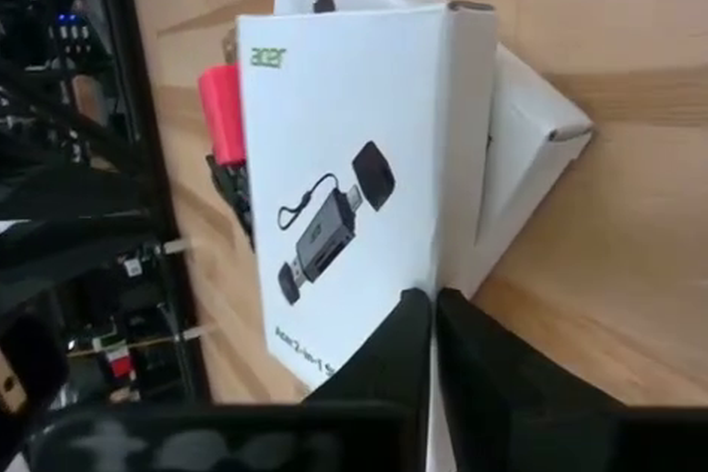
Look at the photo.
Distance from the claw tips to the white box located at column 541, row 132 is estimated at 2 inches.
